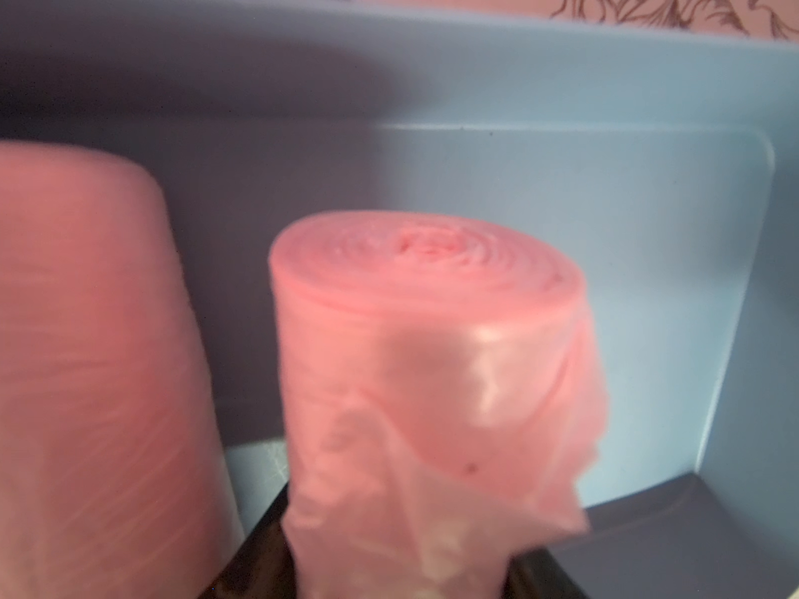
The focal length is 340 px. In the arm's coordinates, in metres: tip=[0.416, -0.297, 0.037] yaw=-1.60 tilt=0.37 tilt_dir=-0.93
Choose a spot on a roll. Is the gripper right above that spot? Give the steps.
Roll: pixel (82, 500)
Spot straight below the gripper: (380, 444)
Offset right in the picture ≈ -0.057 m
Offset up in the picture ≈ 0.030 m, after correcting for the viewing angle (in raw pixels, the point is below the landing spot)
Picture right, in the arm's axes = (cos(yaw), sin(yaw)) = (cos(-1.60), sin(-1.60)) = (-0.029, -1.000)
Picture up, in the arm's axes = (-sin(yaw), cos(yaw)) = (1.000, -0.029)
Move = offset right · picture right + offset up · picture up = -0.057 · (-0.029, -1.000) + 0.030 · (1.000, -0.029) = (0.032, 0.056) m
New position = tip + move = (0.416, -0.297) + (0.032, 0.056) = (0.448, -0.241) m
Length of the move = √(0.032² + 0.056²) = 0.064 m
Lined up (within 0.02 m)? 0.064 ≥ 0.02, so no
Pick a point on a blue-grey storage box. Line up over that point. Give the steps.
Blue-grey storage box: pixel (691, 158)
Spot straight below the gripper: (380, 444)
Offset right in the picture ≈ 0.109 m
Offset up in the picture ≈ 0.086 m
Picture right, in the arm's axes = (cos(yaw), sin(yaw)) = (cos(-1.60), sin(-1.60)) = (-0.029, -1.000)
Picture up, in the arm's axes = (-sin(yaw), cos(yaw)) = (1.000, -0.029)
Move = offset right · picture right + offset up · picture up = 0.109 · (-0.029, -1.000) + 0.086 · (1.000, -0.029) = (0.083, -0.111) m
New position = tip + move = (0.416, -0.297) + (0.083, -0.111) = (0.499, -0.408) m
Length of the move = √(0.083² + (-0.111)²) = 0.139 m
Lined up before the move (within 0.02 m)? 0.139 ≥ 0.02, so no
